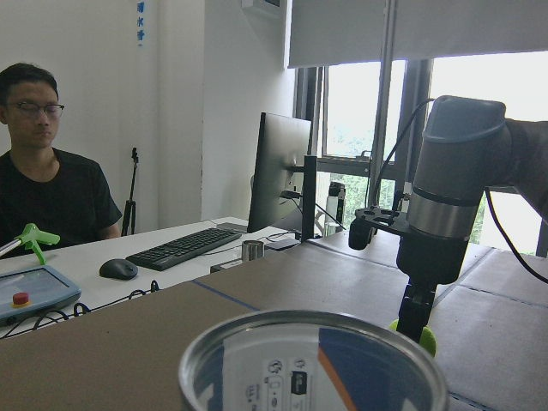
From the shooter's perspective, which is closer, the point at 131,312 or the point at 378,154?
the point at 131,312

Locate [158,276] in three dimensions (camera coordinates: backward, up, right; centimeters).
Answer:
(-109.2, -19.5, -31.7)

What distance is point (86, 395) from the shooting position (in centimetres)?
45.1

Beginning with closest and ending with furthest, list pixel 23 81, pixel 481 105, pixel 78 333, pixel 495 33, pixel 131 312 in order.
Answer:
1. pixel 481 105
2. pixel 78 333
3. pixel 131 312
4. pixel 23 81
5. pixel 495 33

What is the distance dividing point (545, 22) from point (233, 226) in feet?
5.833

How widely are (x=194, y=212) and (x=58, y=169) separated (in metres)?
1.141

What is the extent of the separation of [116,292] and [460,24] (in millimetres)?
2147

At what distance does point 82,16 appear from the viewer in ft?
8.202

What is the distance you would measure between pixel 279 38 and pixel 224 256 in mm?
2088

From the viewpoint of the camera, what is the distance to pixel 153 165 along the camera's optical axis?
2.656 metres

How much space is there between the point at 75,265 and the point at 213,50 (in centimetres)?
168.0

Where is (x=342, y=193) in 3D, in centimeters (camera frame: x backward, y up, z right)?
(-141.3, 4.2, 24.3)

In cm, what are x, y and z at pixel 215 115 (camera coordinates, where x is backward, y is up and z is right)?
(-247.9, 55.9, -36.2)

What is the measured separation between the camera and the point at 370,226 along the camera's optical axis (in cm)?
44.8

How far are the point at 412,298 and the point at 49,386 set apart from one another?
1.404 feet

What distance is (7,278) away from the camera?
967mm

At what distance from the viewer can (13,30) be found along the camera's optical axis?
2239 millimetres

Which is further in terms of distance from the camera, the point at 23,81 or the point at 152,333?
the point at 23,81

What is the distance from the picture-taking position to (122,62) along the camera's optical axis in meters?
2.727

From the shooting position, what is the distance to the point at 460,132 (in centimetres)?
38.2

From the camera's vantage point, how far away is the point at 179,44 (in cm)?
243.4

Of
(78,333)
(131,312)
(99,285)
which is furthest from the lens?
(99,285)

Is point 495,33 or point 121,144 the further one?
point 121,144
